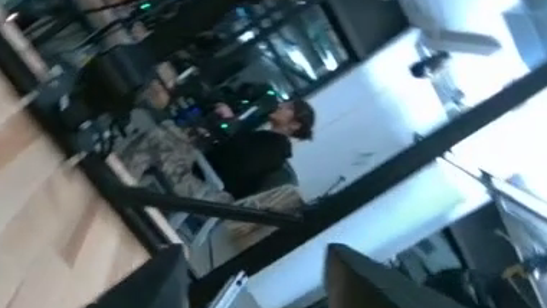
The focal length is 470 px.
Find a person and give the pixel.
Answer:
[255,153]

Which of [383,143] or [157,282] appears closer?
[157,282]

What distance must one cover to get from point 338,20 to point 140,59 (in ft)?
13.448

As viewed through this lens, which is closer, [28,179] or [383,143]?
[28,179]

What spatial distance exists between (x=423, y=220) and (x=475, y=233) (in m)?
0.903

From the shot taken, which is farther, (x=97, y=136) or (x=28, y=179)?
(x=97, y=136)

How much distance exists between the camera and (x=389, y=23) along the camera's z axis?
458.1 cm

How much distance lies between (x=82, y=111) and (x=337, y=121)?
150.93 inches

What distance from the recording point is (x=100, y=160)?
737 mm

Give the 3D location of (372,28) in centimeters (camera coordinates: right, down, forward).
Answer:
(89.5, -116.6, 457.3)

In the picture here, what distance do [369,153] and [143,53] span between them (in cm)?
384.9

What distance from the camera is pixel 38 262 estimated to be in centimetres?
46.0

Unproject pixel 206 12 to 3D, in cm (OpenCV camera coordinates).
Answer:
(-9.3, -19.1, 63.7)

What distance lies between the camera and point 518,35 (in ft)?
10.783

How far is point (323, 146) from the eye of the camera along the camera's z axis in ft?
14.375

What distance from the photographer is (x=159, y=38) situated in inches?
26.01

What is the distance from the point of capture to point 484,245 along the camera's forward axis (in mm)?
4968

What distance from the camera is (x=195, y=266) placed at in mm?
851
